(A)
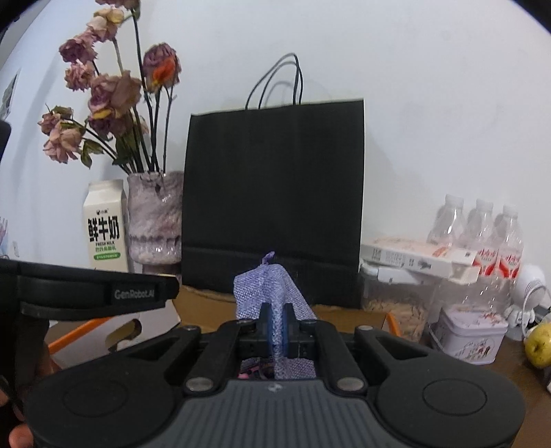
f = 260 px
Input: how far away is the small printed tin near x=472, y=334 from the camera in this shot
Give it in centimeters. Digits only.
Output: 24.6
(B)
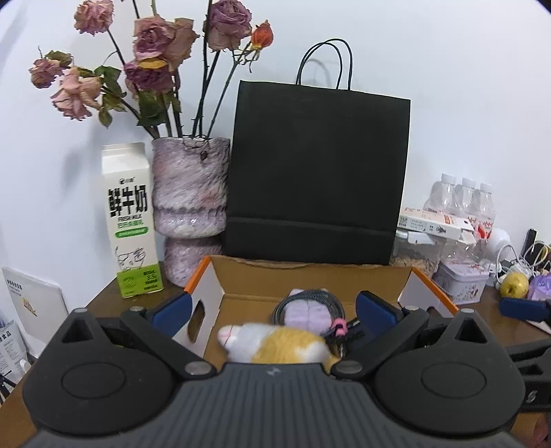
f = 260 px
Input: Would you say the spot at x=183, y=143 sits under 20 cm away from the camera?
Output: No
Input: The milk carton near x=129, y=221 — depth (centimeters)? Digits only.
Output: 32.1
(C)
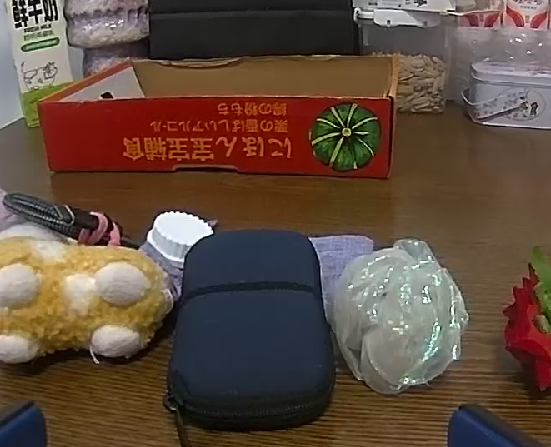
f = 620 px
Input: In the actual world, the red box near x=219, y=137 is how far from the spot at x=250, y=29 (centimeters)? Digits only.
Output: 24.5
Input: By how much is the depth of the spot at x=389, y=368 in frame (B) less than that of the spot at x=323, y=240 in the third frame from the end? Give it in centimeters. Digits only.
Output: 24.2
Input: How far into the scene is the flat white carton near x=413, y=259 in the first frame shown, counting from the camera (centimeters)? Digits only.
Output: 26.7
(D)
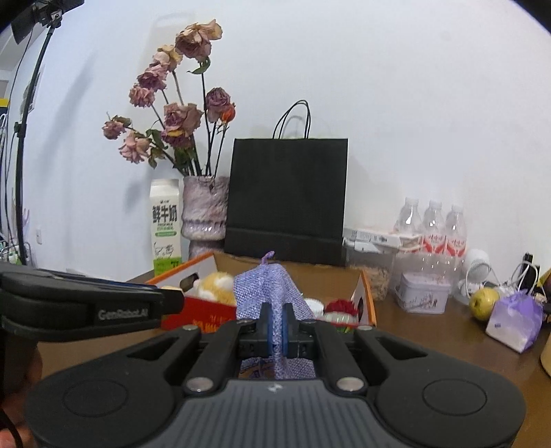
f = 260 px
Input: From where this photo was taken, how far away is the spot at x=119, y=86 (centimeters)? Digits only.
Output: 67.6
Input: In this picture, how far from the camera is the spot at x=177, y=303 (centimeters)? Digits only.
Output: 15.6
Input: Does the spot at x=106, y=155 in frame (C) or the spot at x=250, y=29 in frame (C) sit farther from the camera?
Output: spot at x=250, y=29 in frame (C)
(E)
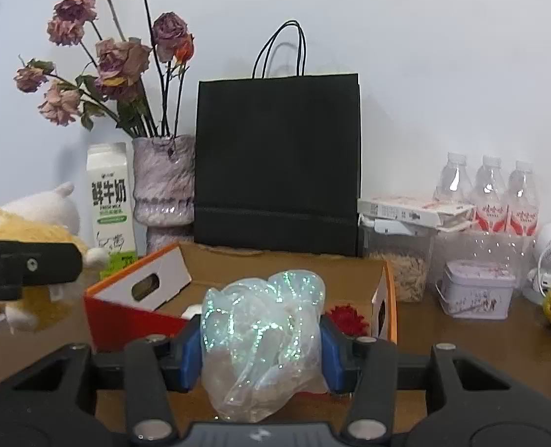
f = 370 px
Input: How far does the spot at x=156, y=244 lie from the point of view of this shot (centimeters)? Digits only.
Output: 59.5
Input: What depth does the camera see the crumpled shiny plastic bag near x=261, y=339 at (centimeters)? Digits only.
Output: 11.6
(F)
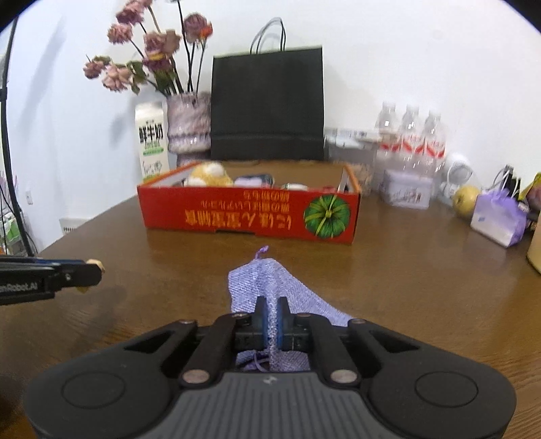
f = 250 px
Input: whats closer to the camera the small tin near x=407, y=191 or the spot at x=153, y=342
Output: spot at x=153, y=342
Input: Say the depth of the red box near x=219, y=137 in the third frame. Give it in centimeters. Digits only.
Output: 52.2
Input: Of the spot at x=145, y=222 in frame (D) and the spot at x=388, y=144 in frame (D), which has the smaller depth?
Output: spot at x=388, y=144 in frame (D)
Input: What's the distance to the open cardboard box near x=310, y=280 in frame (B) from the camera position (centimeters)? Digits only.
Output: 37.1
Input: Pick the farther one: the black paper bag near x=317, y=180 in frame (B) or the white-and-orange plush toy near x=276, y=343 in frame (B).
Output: black paper bag
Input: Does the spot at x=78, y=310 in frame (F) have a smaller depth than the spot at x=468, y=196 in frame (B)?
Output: Yes
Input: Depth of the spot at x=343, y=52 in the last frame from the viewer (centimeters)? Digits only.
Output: 45.9
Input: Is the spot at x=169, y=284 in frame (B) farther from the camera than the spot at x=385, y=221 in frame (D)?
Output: No
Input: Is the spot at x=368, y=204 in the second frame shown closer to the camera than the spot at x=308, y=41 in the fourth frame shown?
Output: Yes
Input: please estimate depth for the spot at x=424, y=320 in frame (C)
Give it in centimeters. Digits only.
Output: 25.2
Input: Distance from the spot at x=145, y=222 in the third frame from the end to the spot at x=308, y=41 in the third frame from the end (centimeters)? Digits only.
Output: 72.5
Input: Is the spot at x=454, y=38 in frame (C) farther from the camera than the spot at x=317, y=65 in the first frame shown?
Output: Yes
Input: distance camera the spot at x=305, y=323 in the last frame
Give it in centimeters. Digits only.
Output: 9.7
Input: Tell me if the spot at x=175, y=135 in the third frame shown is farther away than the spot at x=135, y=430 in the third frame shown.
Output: Yes
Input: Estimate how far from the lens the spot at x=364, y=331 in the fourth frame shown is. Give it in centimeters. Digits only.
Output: 8.6
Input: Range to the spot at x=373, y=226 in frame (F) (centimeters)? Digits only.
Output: 37.3
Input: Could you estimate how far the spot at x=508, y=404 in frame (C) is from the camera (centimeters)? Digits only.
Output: 25.3
